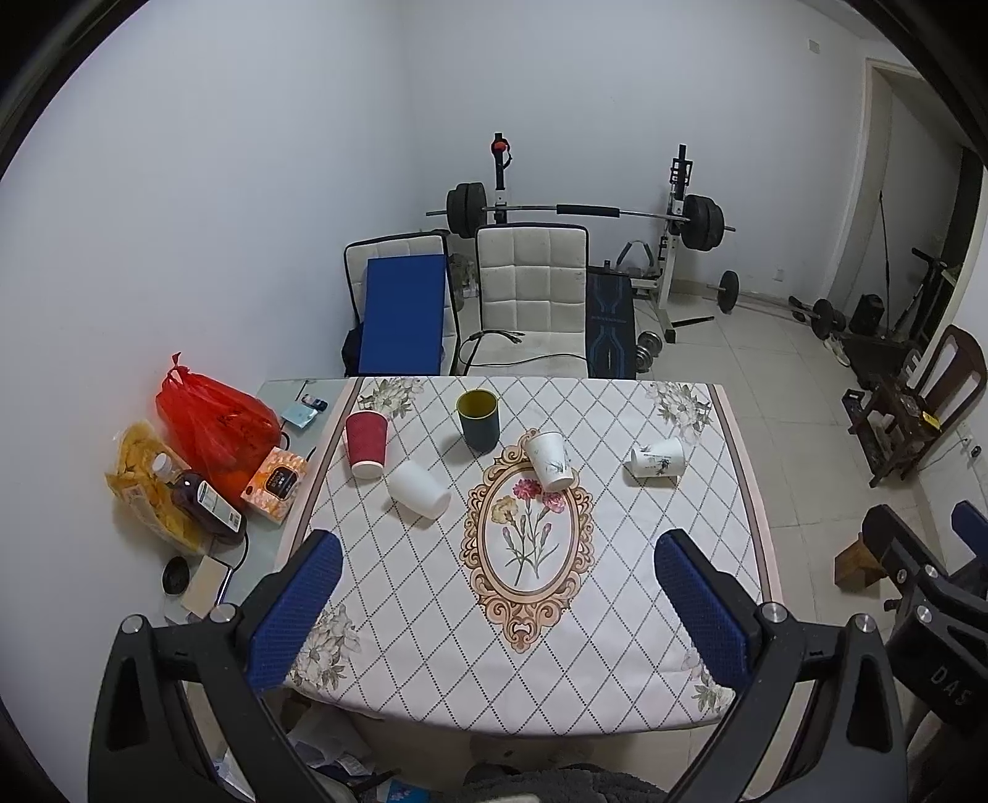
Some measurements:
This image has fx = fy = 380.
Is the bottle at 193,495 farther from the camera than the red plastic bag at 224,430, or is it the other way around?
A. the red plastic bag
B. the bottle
A.
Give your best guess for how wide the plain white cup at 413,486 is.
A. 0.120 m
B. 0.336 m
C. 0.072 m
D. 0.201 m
C.
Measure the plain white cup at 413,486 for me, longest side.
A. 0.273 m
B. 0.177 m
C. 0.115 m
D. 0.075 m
C.
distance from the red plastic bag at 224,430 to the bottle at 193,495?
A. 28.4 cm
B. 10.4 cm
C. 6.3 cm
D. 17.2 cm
D.
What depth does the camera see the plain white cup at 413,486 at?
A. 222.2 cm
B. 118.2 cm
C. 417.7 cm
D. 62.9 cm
D.
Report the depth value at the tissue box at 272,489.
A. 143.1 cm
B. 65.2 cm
B.
